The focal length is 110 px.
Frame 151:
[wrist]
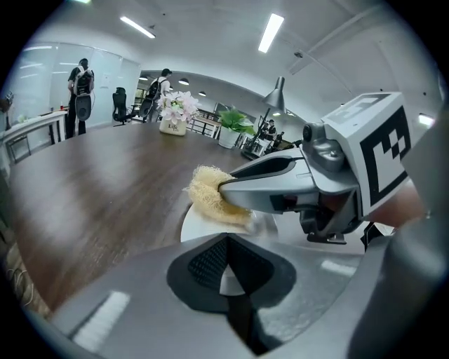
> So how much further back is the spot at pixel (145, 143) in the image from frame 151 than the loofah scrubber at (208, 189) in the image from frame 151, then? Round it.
by 5 inches
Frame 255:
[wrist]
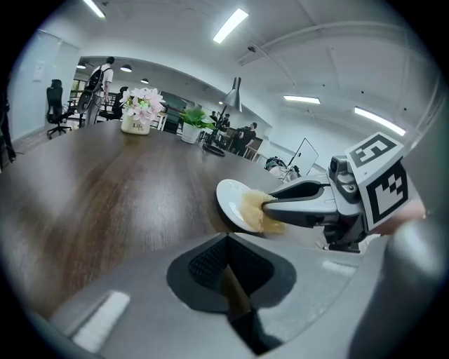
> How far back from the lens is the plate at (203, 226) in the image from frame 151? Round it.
About 5 inches.
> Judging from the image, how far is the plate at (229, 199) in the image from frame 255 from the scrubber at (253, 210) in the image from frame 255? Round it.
Looks like 3 inches.
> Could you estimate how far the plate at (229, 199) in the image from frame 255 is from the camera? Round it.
I'd estimate 9 inches.
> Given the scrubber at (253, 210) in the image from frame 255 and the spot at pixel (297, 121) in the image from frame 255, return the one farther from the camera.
The spot at pixel (297, 121) in the image from frame 255, it's more distant.
